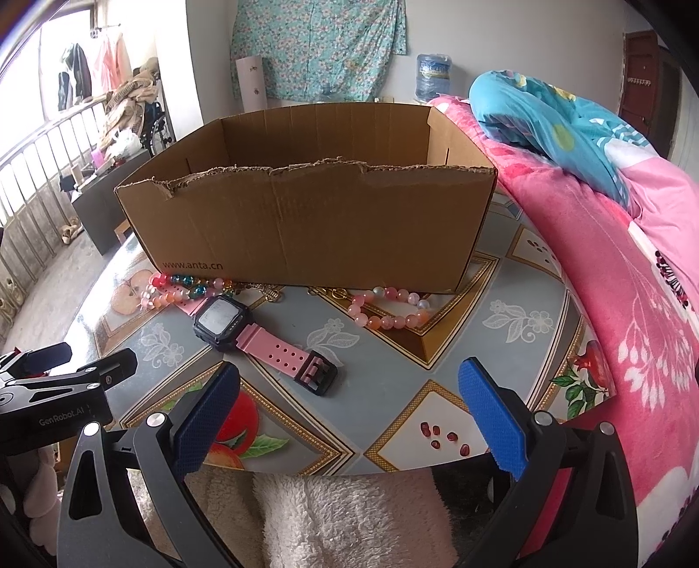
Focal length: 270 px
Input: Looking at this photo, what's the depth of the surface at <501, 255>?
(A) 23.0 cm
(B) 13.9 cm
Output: (A)
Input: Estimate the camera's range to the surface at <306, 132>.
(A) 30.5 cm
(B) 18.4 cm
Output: (A)
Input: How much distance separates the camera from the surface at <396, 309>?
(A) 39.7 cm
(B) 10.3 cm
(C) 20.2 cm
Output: (C)
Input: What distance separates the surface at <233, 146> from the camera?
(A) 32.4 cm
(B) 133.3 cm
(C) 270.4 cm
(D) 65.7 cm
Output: (A)
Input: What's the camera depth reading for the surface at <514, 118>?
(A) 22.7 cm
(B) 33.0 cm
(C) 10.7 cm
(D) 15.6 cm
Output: (B)
